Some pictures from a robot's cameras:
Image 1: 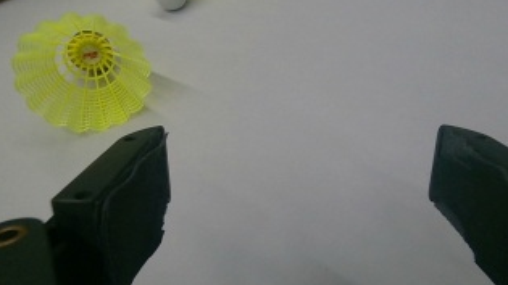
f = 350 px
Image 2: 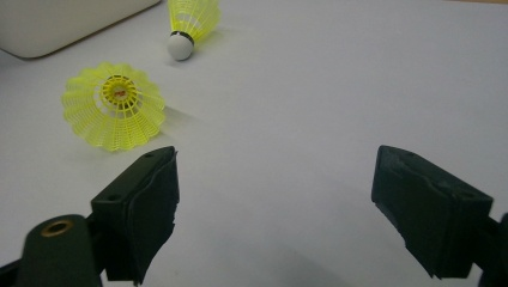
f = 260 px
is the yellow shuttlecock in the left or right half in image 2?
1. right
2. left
2. left
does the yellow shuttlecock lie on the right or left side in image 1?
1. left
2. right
1. left
